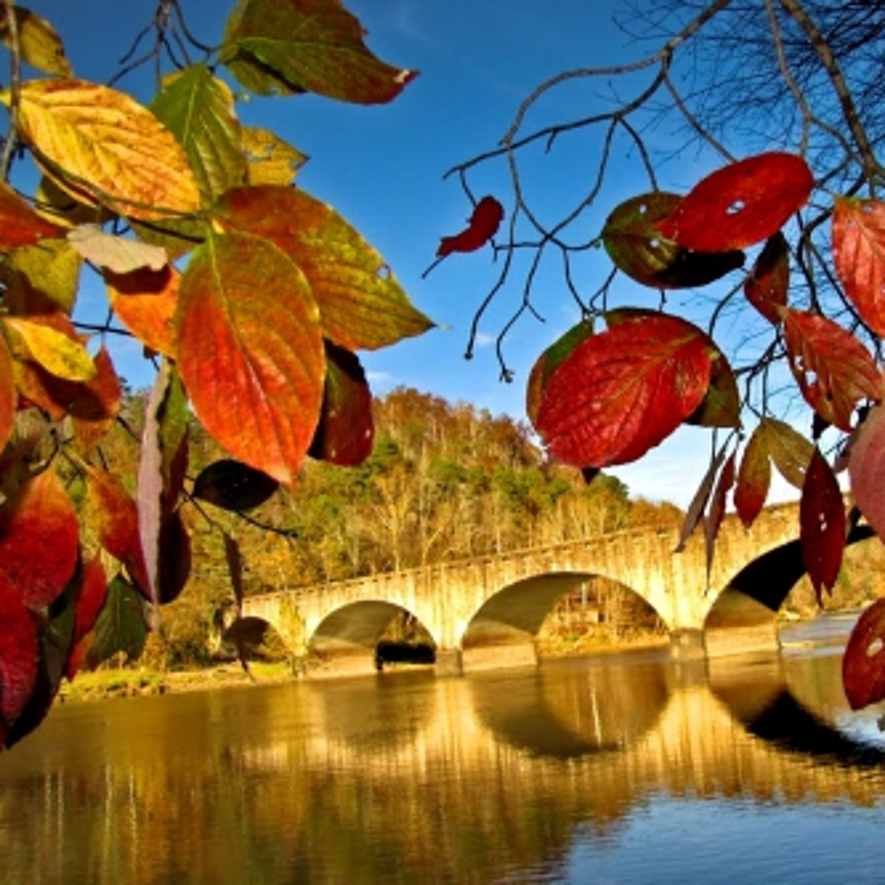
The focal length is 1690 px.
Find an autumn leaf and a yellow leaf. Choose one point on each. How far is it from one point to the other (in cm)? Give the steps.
Autumn leaf: pixel (251, 352), depth ≈ 61.6 cm
Yellow leaf: pixel (104, 147), depth ≈ 67.7 cm
Offset across the image ≈ 11.0 cm
Depth offset = 67.7 − 61.6 = 6.1 cm
Total distance = √(offset across the image² + depth offset²) = √(11.0² + 6.1²) = 12.6 cm
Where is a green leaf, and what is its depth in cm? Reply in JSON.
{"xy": [203, 128], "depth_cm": 75.5}
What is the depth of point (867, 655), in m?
1.050
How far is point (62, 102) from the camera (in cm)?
68.8
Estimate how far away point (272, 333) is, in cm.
61.9
